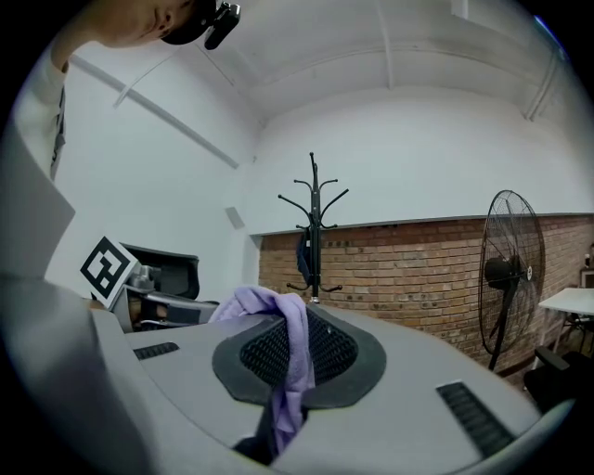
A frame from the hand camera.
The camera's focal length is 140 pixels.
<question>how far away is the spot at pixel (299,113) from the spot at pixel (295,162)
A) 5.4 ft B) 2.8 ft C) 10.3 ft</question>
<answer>B</answer>
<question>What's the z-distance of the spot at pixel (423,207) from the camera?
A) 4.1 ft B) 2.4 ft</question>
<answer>B</answer>
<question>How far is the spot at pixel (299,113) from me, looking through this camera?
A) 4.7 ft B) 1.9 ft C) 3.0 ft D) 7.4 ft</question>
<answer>A</answer>
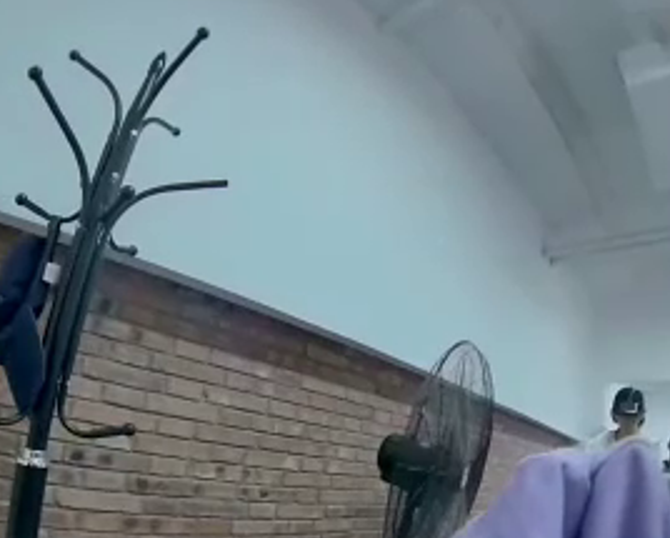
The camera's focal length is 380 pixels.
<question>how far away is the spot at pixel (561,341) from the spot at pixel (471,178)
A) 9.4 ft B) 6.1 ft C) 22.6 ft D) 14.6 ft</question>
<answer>B</answer>
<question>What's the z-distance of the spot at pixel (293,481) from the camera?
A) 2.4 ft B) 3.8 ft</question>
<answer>B</answer>
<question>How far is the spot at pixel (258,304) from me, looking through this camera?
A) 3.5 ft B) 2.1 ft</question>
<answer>A</answer>
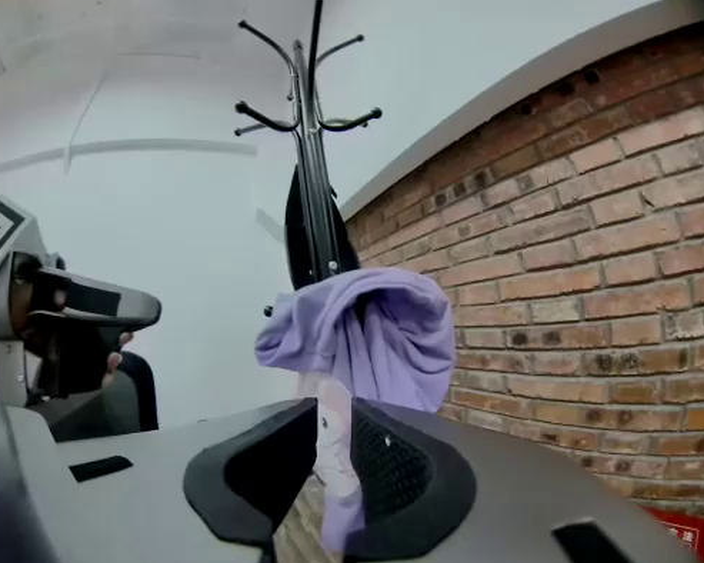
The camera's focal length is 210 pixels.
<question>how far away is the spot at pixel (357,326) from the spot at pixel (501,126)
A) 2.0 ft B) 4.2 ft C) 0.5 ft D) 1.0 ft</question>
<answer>A</answer>
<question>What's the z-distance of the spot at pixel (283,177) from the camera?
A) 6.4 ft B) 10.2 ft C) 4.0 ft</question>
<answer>C</answer>
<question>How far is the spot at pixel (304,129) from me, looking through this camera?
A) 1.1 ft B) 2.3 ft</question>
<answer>A</answer>
